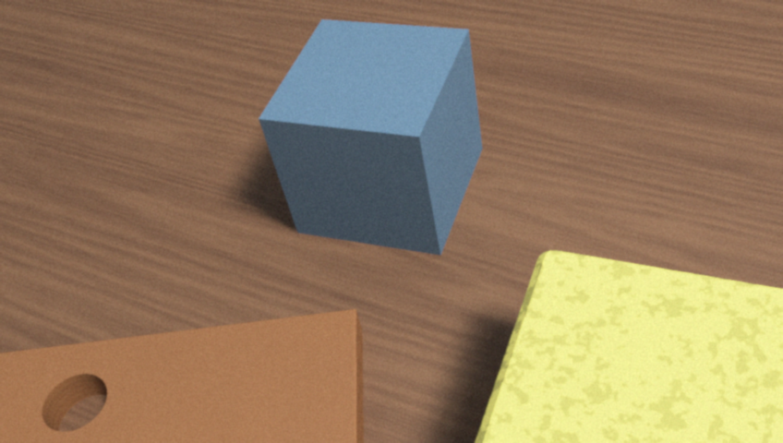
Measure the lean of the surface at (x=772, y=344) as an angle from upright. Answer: 90°
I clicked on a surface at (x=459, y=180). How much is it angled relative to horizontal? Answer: 90°
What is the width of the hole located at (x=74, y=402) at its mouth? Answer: 18 mm
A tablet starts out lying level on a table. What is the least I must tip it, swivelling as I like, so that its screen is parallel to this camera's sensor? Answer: 44°
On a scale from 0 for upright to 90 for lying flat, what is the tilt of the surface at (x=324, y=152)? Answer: 0°
